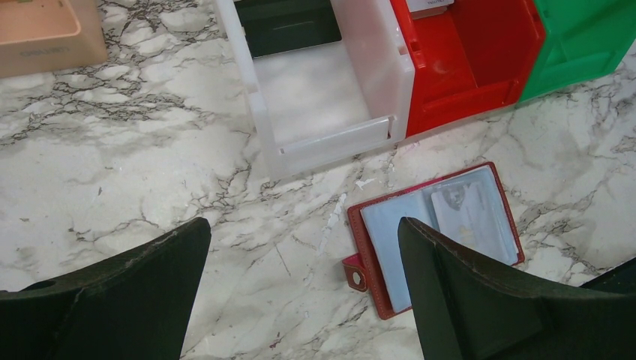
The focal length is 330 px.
Should the gripper move right or left so that it ends up farther from the white bin at (328, 91)? Answer in JSON. Answer: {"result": "left"}
With the white bin at (328, 91) as the fixed target, is the card holder at (433, 202) moved down or up in the image? Answer in JSON. Answer: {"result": "up"}
From the camera's view, is the card holder at (433, 202) to the left of my hand? Answer in JSON. Answer: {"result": false}
Does a forward translation of 4 centimetres carry the gripper's fingertips past the point level with the card holder at (433, 202)? Answer in JSON. Answer: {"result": false}
